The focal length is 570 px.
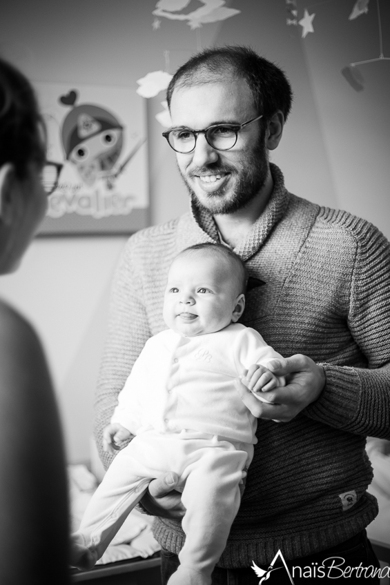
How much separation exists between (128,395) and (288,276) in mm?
436

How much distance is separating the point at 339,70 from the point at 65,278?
1714 millimetres

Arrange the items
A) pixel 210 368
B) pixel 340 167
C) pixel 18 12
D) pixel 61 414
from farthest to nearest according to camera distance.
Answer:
pixel 340 167
pixel 18 12
pixel 210 368
pixel 61 414

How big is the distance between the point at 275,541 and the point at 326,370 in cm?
38

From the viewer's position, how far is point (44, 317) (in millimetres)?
2629

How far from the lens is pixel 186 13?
2685 millimetres

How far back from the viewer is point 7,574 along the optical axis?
0.51 metres

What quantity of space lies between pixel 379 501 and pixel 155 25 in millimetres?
2294

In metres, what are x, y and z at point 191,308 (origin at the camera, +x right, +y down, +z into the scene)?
(-0.01, 0.03, 1.18)

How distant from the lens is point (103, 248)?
269cm

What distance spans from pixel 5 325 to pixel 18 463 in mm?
127

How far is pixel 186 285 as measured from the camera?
1.19 meters

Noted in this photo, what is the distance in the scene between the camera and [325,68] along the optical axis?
2868mm

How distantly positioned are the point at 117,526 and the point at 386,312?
70cm

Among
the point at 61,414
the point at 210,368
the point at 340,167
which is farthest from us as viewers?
the point at 340,167

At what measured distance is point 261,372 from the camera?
1031 millimetres

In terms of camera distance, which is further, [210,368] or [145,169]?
[145,169]

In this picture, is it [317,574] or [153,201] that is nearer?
[317,574]

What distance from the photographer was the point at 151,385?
118cm

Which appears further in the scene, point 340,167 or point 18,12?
point 340,167

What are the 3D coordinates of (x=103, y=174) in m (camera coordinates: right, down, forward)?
(-0.43, -0.55, 2.65)

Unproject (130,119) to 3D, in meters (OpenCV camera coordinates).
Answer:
(-0.30, -0.81, 2.65)

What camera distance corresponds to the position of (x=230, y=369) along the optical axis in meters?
1.15
